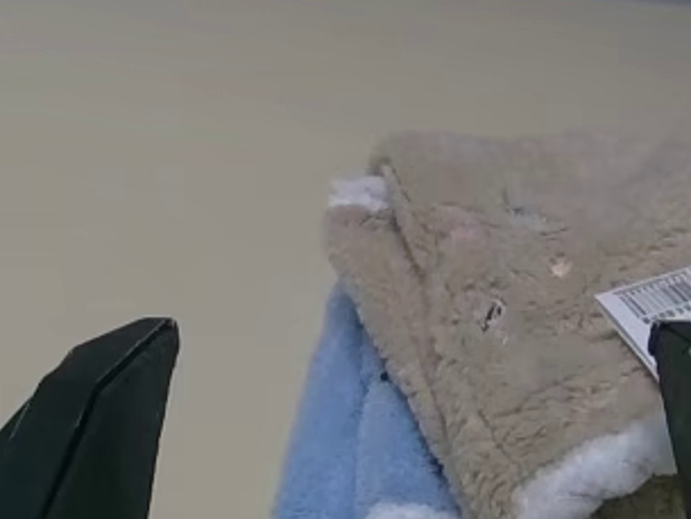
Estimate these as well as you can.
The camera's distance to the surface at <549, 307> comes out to 16.5 cm.
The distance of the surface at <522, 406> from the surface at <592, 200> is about 7.1 cm.
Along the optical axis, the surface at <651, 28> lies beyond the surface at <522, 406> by 71.5 cm.
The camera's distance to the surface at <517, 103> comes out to 56.4 cm.
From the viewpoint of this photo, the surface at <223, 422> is 23.9 cm away.
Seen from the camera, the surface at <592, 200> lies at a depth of 20.0 cm.
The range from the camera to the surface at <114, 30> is 61.2 cm.
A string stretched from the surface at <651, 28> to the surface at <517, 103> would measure 37.1 cm.
